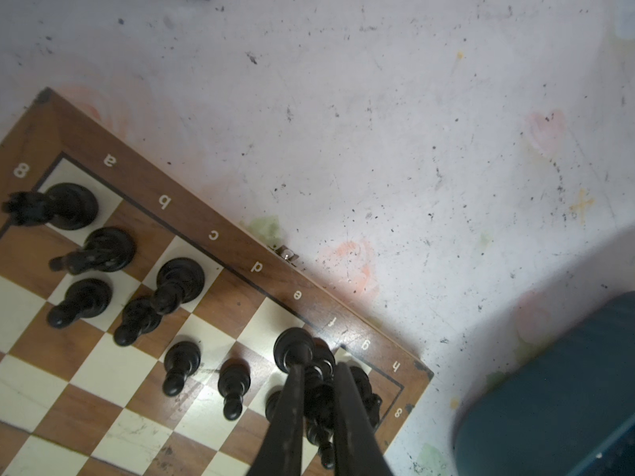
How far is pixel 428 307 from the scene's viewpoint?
0.18 metres

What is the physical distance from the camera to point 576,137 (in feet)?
0.64

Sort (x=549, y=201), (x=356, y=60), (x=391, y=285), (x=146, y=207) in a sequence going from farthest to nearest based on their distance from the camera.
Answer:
(x=549, y=201)
(x=391, y=285)
(x=356, y=60)
(x=146, y=207)

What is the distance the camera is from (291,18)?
0.446 ft

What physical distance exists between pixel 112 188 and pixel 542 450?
25.4cm

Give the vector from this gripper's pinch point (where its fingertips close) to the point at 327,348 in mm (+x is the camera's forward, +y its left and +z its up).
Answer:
(50, -5, -8)

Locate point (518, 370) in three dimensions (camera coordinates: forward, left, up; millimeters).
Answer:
(207, -154, -95)

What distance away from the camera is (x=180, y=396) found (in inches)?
5.30

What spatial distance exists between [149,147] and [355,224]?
4.49 inches

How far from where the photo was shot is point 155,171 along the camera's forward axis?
118 millimetres

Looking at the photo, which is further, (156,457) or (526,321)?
(526,321)

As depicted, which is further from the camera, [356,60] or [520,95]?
[520,95]

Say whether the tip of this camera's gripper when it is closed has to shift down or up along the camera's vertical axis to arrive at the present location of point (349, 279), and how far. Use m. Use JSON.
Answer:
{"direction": "up", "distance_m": 0.024}

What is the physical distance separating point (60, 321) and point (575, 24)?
330mm

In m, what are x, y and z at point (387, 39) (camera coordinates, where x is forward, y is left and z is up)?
(0.150, -0.040, 0.107)

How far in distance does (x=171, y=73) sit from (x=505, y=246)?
231mm

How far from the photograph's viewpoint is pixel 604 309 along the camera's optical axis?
21.8 cm

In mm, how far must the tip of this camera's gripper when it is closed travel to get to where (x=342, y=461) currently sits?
28

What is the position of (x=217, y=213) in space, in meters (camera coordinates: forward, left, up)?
(0.127, 0.047, 0.011)

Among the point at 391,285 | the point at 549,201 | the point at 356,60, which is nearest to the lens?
the point at 356,60

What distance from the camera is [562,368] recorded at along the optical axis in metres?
0.19

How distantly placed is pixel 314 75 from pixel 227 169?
0.220 ft

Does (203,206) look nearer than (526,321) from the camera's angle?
Yes

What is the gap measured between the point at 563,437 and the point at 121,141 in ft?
0.88

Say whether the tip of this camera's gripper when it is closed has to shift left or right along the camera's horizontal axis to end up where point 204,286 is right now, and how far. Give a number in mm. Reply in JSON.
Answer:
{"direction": "left", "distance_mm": 54}

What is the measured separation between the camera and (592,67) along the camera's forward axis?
18.9 cm

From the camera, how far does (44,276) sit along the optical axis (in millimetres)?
113
